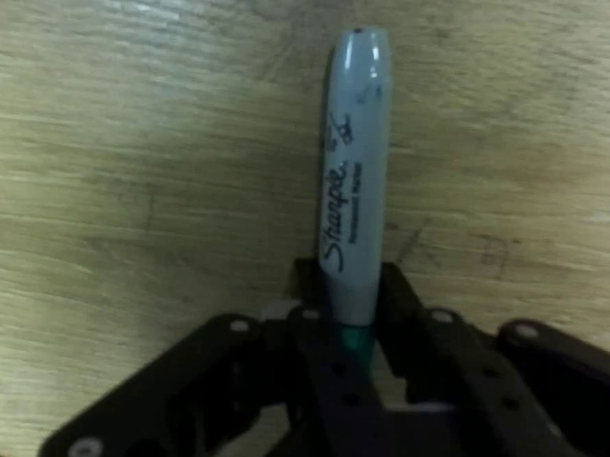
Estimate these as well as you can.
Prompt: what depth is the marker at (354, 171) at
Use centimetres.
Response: Roughly 14.3 centimetres from the viewpoint.

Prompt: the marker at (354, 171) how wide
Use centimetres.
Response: Best guess: 1.8 centimetres.

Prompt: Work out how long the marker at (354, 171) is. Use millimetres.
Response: Roughly 86 millimetres at its longest.

